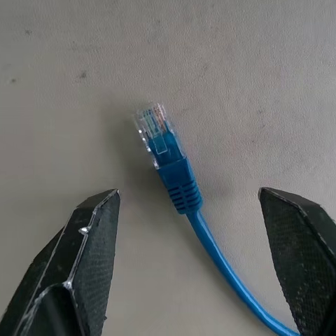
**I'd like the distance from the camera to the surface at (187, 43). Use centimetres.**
About 10.1 cm.

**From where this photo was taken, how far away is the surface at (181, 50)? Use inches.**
About 4.0 in.

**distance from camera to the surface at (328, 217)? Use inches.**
About 2.8 in.

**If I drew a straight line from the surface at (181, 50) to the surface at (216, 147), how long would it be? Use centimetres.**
About 3.9 cm.

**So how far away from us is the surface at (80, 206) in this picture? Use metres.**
About 0.083 m.

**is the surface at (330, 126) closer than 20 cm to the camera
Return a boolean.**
True

